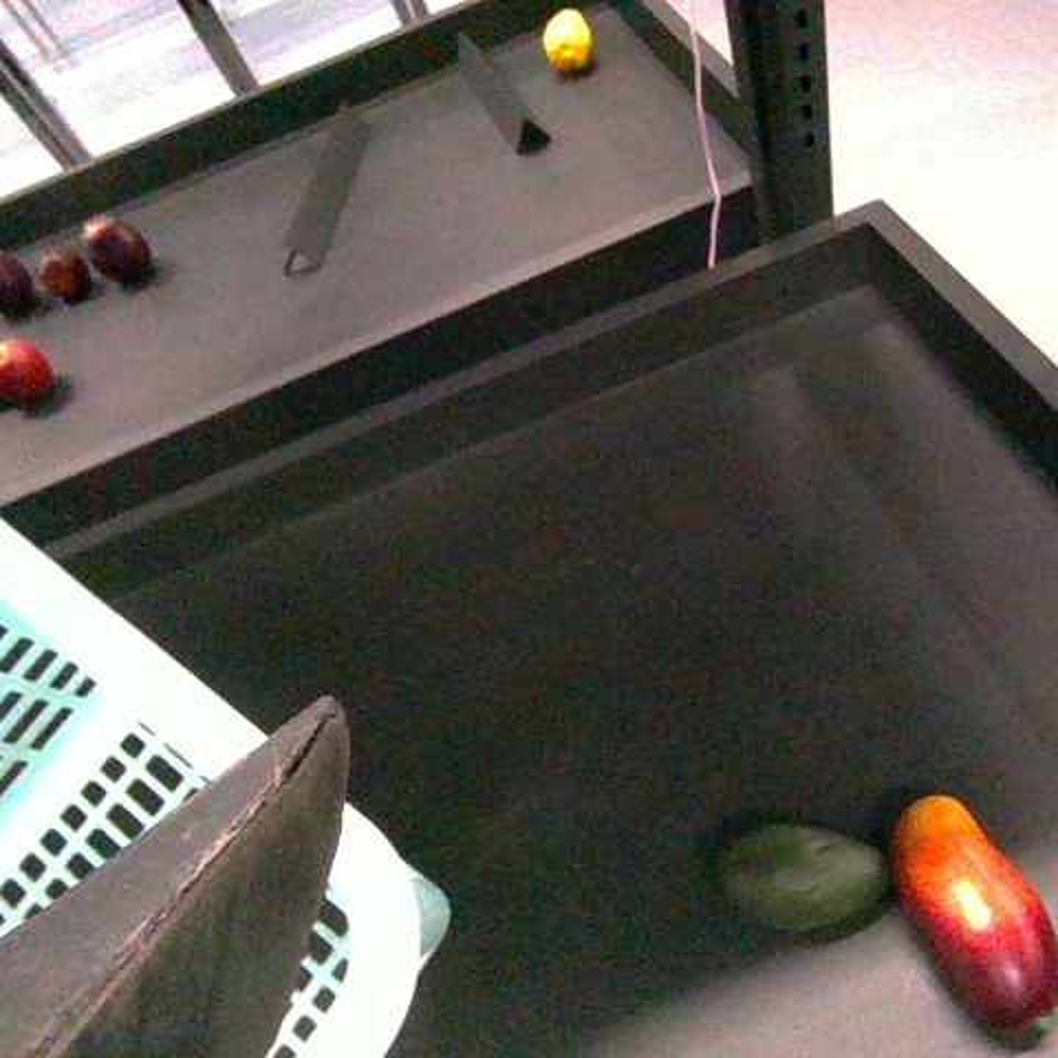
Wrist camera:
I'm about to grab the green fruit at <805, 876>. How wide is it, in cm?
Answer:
6.0 centimetres, roughly.
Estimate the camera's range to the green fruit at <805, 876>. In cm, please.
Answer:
Roughly 49.7 centimetres.
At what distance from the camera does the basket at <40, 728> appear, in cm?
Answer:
I'd say 41.2 centimetres.
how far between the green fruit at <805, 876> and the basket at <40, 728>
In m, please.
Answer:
I'd say 0.401 metres.
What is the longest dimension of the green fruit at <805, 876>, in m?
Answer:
Somewhere around 0.101 metres.
